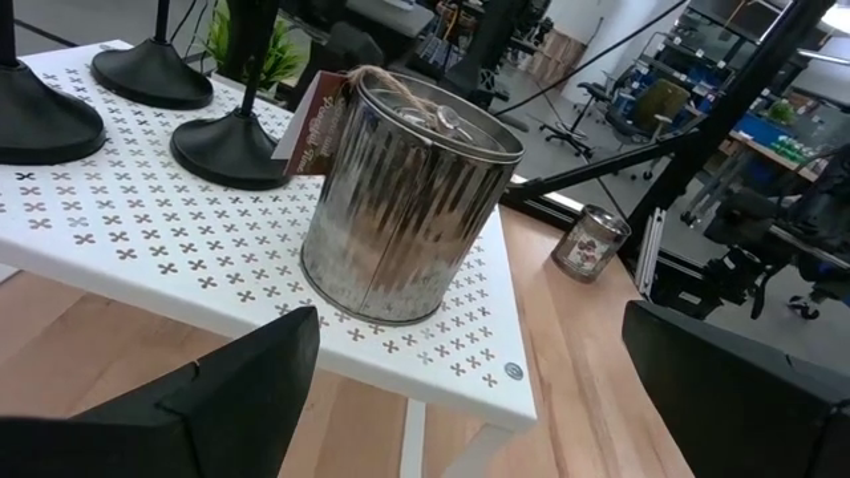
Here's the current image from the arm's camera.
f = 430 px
> Is the tag near column 308, row 144 leftward or rightward of the gripper?
Left.
> How much more forward travel do the fingers need to be level with the tag near column 308, row 144? A rough figure will do.
10 cm.
